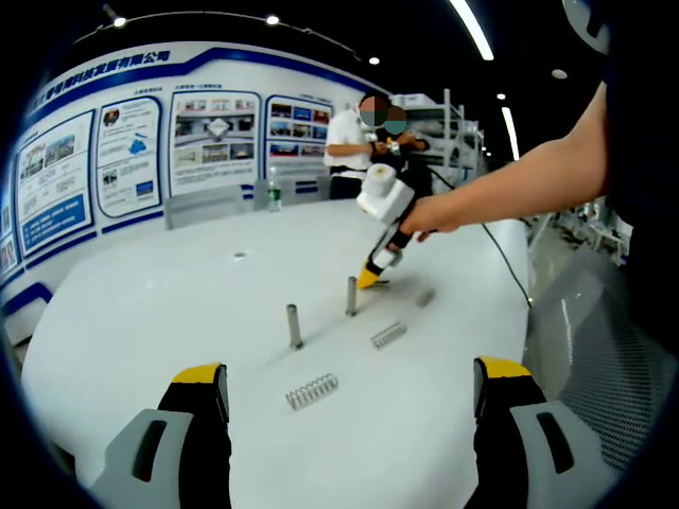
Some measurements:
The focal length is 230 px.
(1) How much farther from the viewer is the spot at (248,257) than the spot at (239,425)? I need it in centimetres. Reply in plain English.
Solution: Along the optical axis, the spot at (248,257) is offset behind the spot at (239,425) by 36.3 centimeters.
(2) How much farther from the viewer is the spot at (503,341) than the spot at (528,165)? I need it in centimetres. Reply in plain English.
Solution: Along the optical axis, the spot at (503,341) is offset behind the spot at (528,165) by 4.9 centimeters.
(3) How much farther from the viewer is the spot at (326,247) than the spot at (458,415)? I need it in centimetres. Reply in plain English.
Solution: Along the optical axis, the spot at (326,247) is offset behind the spot at (458,415) by 42.3 centimeters.
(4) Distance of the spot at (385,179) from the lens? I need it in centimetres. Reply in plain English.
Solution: By my estimate, the spot at (385,179) is 27.9 centimeters from the camera.
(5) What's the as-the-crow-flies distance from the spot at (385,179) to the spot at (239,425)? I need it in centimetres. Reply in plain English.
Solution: Between the spot at (385,179) and the spot at (239,425), the distance is 32.3 centimeters.
